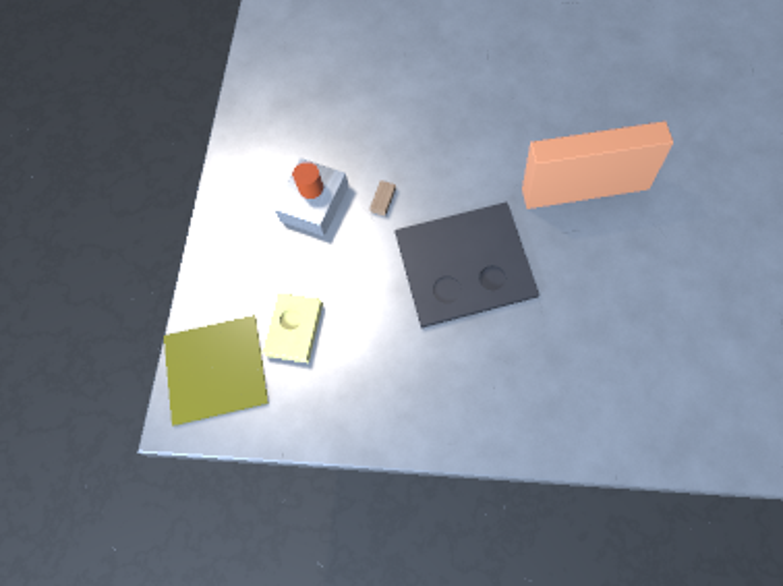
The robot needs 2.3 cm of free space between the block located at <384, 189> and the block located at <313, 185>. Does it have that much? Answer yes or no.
yes
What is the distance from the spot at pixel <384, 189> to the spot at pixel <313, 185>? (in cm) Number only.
9.3
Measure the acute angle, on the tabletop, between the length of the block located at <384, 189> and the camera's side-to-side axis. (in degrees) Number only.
71
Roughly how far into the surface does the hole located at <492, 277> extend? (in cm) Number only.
0.7
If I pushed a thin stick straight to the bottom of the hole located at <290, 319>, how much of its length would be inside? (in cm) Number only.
0.5
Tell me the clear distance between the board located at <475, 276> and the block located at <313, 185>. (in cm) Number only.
7.9
